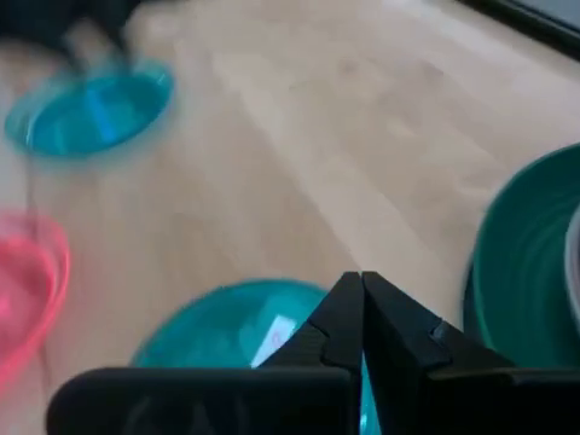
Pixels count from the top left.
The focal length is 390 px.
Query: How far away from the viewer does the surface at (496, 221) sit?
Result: 20.7 centimetres.
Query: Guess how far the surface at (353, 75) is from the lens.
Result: 37.9 centimetres.
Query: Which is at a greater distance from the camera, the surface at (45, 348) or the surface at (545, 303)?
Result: The surface at (45, 348).
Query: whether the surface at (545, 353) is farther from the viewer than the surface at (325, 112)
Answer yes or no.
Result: No.
